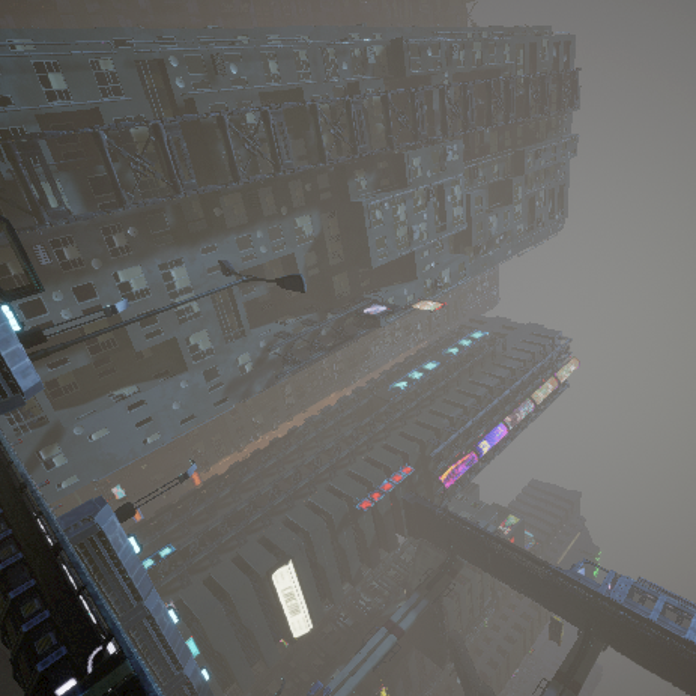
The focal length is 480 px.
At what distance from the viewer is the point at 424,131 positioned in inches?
1834

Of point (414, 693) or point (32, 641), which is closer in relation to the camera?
point (32, 641)

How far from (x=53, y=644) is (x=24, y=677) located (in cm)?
76

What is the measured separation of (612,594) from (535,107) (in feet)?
182

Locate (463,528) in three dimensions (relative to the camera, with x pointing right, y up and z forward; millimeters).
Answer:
(12562, -19486, 49804)

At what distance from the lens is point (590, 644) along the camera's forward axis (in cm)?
4099

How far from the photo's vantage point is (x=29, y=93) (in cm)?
2914

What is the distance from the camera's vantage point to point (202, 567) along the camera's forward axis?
46004mm

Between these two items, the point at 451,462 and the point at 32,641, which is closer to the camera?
the point at 32,641

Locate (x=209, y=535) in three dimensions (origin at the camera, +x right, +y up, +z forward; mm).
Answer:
(-14105, -19540, 49836)

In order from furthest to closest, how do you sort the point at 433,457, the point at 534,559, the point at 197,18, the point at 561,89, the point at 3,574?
1. the point at 197,18
2. the point at 561,89
3. the point at 433,457
4. the point at 534,559
5. the point at 3,574

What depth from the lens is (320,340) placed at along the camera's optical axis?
153 ft

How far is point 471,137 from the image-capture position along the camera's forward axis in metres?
55.3

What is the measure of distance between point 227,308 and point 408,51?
91.7ft

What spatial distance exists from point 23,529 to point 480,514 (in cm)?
7057

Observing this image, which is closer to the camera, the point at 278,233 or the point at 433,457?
the point at 278,233

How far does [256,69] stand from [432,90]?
20393 mm

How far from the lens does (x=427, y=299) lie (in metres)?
49.7

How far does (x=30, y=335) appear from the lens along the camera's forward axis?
21147mm

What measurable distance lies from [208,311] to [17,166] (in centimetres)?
1468

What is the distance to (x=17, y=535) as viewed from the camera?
48.4 ft

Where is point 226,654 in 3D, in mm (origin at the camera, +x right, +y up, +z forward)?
(-11034, -28200, 43416)

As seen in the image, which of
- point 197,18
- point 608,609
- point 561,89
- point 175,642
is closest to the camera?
point 175,642
